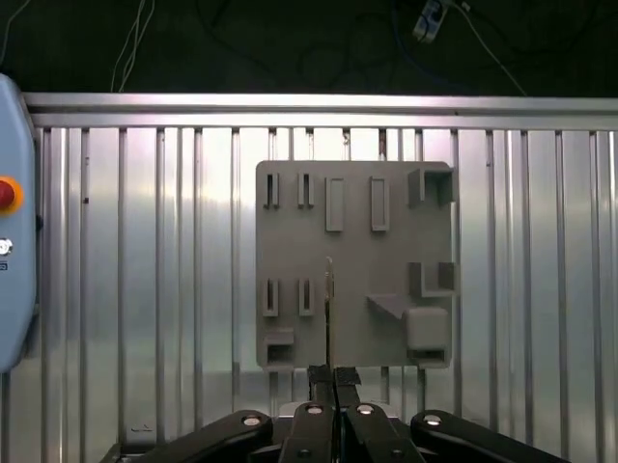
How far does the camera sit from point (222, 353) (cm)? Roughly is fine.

40 centimetres

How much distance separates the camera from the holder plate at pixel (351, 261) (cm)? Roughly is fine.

40 centimetres

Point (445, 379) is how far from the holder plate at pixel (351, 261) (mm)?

164 millimetres

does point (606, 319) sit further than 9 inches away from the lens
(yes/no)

yes

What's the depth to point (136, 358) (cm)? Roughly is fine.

40 centimetres

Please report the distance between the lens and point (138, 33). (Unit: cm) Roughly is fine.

123 centimetres

